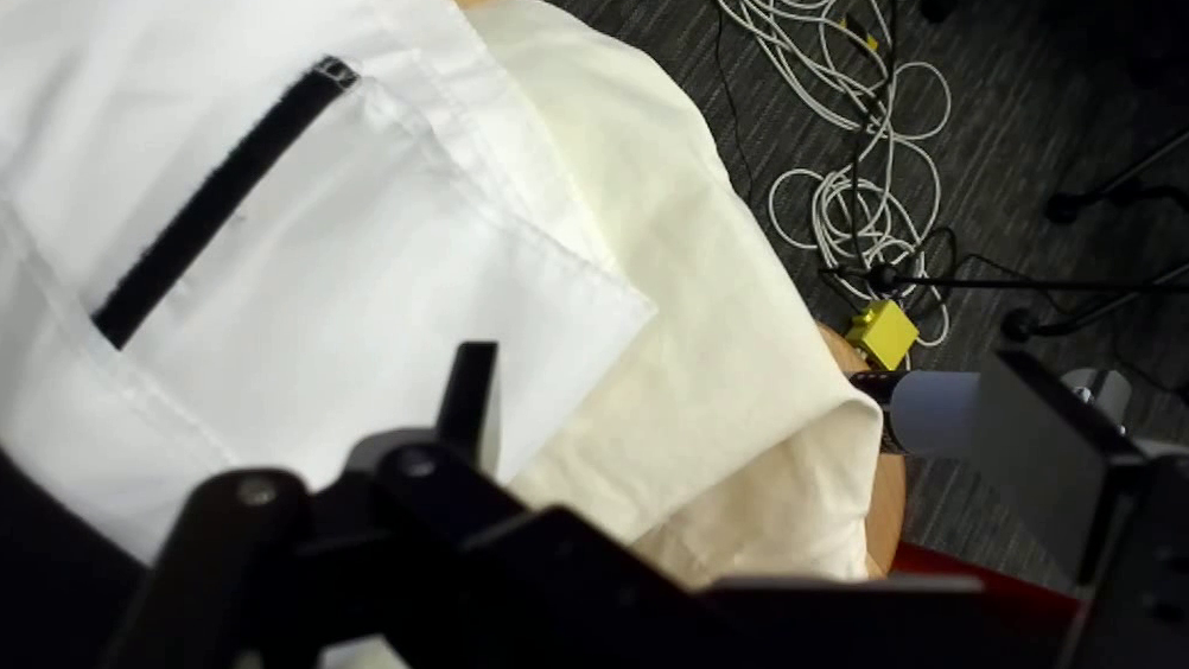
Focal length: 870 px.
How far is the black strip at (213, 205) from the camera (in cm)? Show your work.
Physical size ~ 9.3 cm
Edges: (102, 333), (340, 61)
Size in pixels = sqrt((340 - 102)**2 + (333 - 61)**2) = 361 px
Distance = focal length * physical size / size in pixels = 870 * 9.3 / 361 = 22.4 cm
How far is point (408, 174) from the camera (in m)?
0.248
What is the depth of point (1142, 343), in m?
1.968
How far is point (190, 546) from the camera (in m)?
0.095
